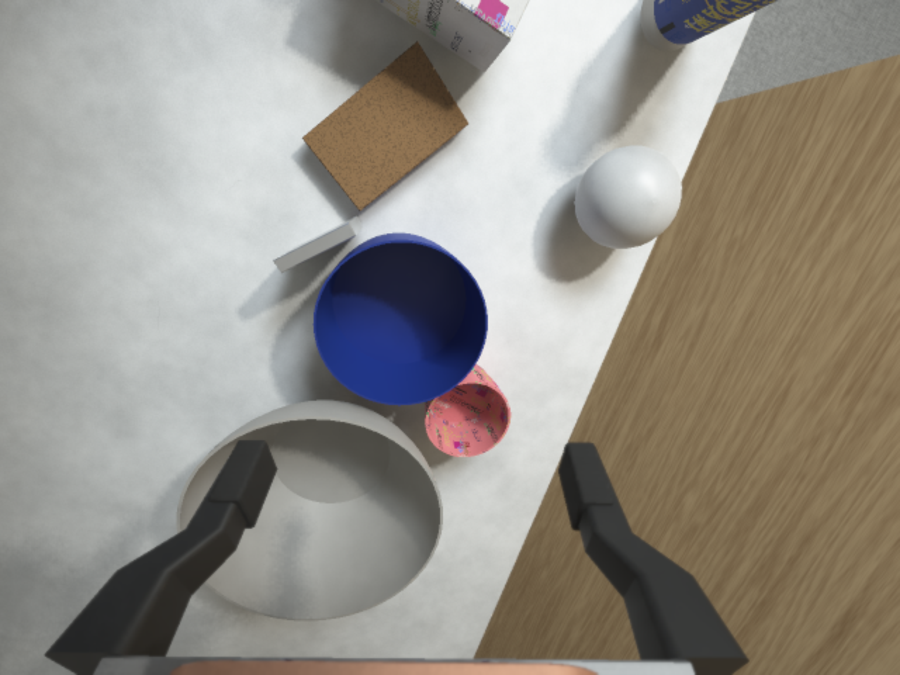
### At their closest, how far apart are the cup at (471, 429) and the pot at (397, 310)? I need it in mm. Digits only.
6

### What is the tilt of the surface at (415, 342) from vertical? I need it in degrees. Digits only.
90

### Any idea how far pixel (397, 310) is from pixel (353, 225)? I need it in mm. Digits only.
85

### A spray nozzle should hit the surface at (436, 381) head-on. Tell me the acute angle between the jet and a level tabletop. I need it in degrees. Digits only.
1

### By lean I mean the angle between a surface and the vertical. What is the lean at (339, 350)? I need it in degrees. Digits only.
2

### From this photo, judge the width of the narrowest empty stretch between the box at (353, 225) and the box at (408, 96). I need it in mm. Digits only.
5

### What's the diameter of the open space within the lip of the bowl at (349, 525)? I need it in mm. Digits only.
167

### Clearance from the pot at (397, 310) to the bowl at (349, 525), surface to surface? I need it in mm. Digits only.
10

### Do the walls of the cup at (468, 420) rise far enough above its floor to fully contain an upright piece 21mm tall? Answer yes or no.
yes

